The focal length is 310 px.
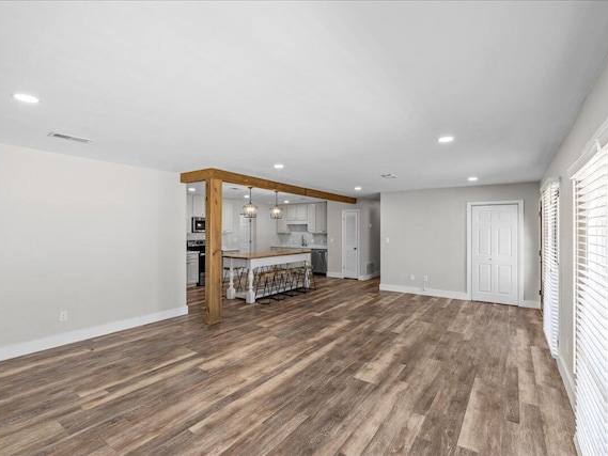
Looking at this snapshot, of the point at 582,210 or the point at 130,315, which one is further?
the point at 130,315

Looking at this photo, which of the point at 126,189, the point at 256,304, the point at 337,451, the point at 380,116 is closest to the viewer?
the point at 337,451

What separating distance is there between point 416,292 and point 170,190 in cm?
561

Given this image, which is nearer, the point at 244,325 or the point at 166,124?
the point at 166,124

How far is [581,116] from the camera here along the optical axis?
240 cm

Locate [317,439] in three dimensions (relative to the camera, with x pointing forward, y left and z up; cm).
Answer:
(214, -9, -148)

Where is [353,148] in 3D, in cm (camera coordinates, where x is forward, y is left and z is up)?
(360, -57, 93)

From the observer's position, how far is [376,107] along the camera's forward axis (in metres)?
2.40

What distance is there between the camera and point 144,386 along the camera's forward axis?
9.29ft

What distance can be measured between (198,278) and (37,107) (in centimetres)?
587

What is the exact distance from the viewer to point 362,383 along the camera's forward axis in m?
2.93

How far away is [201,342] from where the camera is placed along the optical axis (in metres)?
3.95

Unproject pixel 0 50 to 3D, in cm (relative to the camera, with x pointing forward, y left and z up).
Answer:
(159, 163, 95)

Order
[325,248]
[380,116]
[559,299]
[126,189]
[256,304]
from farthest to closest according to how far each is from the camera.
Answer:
1. [325,248]
2. [256,304]
3. [126,189]
4. [559,299]
5. [380,116]

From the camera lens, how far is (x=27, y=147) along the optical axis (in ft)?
11.5

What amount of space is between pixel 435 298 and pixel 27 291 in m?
6.83

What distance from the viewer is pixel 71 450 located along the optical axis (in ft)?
6.52

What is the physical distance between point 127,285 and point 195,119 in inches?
121

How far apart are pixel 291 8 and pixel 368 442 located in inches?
102

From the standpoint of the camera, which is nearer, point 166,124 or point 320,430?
point 320,430

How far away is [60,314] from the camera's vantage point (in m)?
3.79

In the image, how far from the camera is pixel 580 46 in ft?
5.24

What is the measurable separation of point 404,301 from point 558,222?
11.1 feet
